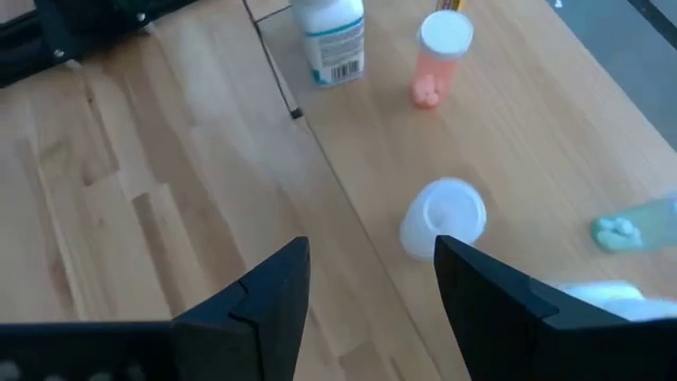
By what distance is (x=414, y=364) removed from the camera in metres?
0.321

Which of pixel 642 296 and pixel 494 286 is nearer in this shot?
pixel 494 286

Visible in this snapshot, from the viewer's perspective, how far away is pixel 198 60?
1.374 feet

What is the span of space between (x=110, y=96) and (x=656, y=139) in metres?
0.528

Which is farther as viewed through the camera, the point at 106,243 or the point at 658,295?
the point at 106,243

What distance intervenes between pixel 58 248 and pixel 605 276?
490 millimetres

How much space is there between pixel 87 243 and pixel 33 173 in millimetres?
115

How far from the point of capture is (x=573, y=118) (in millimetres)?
221

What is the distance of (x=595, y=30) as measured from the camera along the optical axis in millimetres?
1261

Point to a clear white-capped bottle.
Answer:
(444, 216)

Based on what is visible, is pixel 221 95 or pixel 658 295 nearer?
pixel 658 295

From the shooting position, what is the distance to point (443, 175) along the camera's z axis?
0.215 m

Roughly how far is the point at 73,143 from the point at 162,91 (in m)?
0.118

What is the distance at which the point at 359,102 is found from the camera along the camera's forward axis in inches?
9.09

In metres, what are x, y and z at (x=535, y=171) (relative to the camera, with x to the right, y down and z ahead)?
(0.119, -0.012, 0.213)

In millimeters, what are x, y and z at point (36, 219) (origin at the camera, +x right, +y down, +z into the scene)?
(-343, 31, 375)

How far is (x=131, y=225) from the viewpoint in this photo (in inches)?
14.49

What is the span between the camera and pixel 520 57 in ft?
0.765
